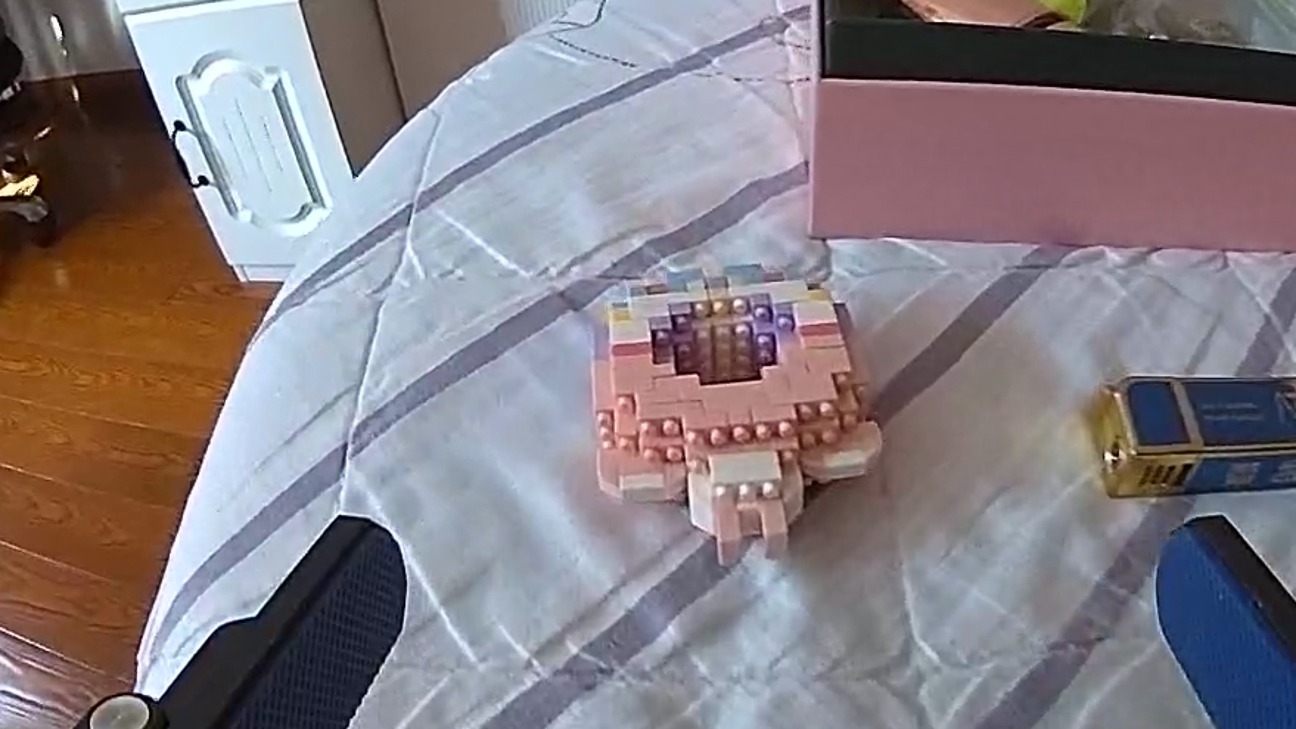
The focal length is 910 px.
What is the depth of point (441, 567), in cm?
15.2
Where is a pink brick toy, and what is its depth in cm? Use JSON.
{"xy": [723, 399], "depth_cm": 15.8}
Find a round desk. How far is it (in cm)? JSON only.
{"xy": [499, 207], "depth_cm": 22.9}
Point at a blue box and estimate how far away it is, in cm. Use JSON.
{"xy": [1261, 434], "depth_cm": 16.3}
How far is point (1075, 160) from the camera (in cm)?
20.8
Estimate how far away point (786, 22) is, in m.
0.309
